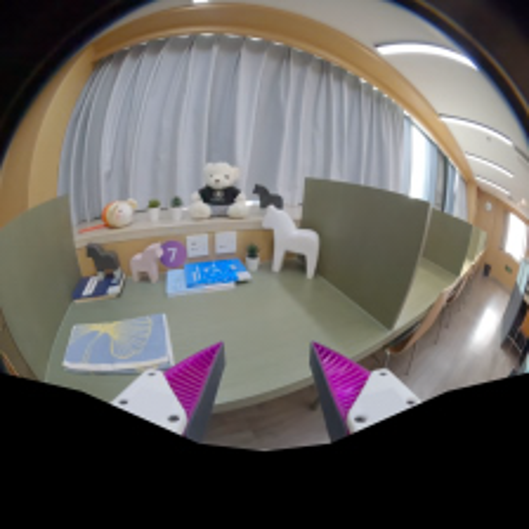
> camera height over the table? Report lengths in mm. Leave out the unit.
397
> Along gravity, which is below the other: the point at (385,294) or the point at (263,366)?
point at (263,366)
